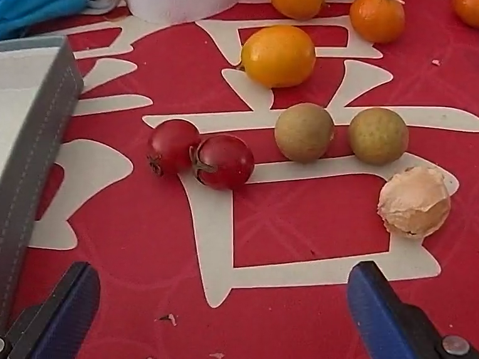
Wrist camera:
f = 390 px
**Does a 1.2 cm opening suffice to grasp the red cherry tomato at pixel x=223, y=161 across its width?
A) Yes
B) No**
B

